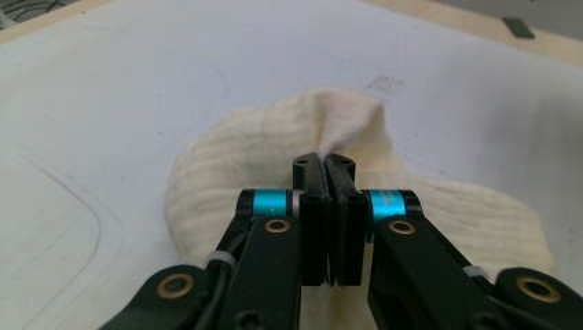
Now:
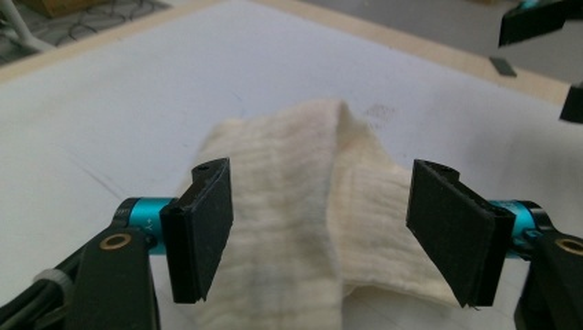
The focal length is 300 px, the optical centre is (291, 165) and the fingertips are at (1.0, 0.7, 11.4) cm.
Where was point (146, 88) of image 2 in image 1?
[114, 68]
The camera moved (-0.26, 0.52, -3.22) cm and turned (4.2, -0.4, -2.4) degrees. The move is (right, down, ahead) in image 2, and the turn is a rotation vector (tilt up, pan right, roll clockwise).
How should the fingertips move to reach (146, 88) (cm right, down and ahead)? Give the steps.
Same point in image 1: (114, 68)
Lens distortion: small
With the camera's turn undone = (114, 68) rotated by (-4.2, 0.4, 2.4) degrees = (124, 85)
Parallax in x = 124 - 146 = -22 px
Pixels from centre = 124 - 291 = -167 px
Depth = (focal length × move right - pixels from centre × move ahead) / parallax = (300 × (-0.26) - (-167) × (-3.22)) / (-22) = (-78 - 537.74) / (-22) = -615.74 / (-22) = 28.0 cm
Right of the camera ≈ -13.7 cm
Down from the camera ≈ -7.2 cm
From the fingertips = (right, down, depth) - fingertips = (-13.7, -7.2, 28.0) - (1.0, 0.7, 11.4) = (-14.7, -7.9, 16.6) cm
Between the fingers? no
